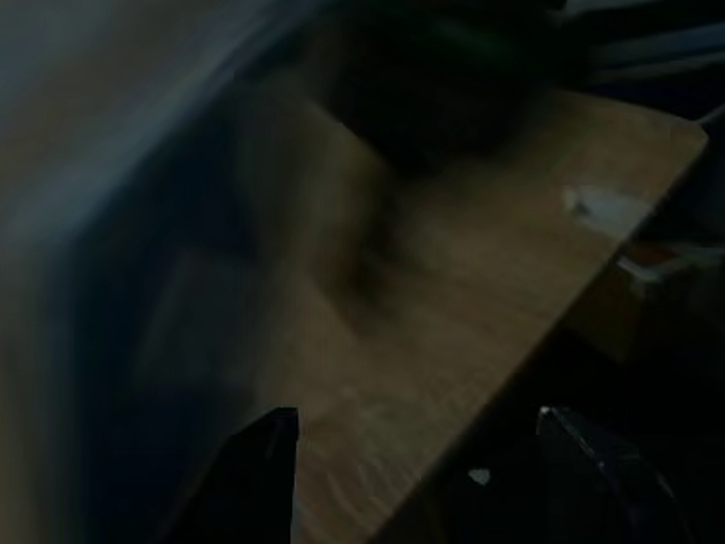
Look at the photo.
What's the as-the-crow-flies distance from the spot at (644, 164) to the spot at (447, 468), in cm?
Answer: 21.8 centimetres
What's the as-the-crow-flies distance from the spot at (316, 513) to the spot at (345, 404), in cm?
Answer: 4.1 centimetres
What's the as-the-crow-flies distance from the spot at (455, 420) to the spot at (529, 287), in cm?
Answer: 7.7 centimetres
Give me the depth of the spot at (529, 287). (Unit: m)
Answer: 0.279 metres
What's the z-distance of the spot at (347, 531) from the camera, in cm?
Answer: 18.3 centimetres
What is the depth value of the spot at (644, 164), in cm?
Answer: 36.9 centimetres
